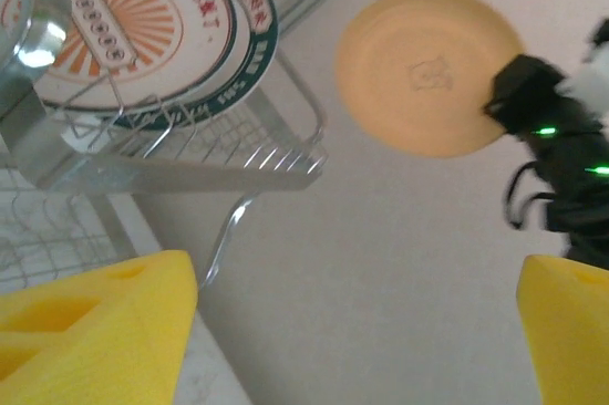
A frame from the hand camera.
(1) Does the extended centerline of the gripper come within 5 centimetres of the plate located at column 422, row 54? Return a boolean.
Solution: false
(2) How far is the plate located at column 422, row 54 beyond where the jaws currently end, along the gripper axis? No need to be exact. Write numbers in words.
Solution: thirty-eight centimetres
